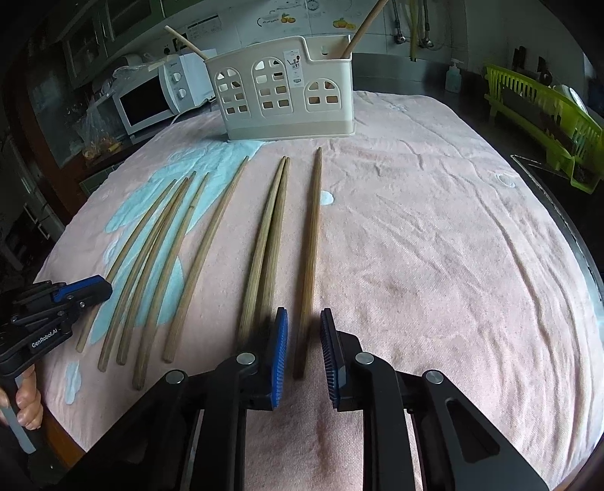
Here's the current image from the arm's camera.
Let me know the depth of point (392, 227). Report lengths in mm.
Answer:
Estimated at 163 mm.
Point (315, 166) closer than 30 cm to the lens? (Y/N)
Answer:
Y
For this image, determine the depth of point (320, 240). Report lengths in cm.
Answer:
It's roughly 16.5 cm from the lens.
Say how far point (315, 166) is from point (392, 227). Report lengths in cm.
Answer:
Somewhere around 11.1 cm.
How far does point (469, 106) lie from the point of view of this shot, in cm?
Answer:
46.9 cm, roughly.
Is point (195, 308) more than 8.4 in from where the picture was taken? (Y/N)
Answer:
N
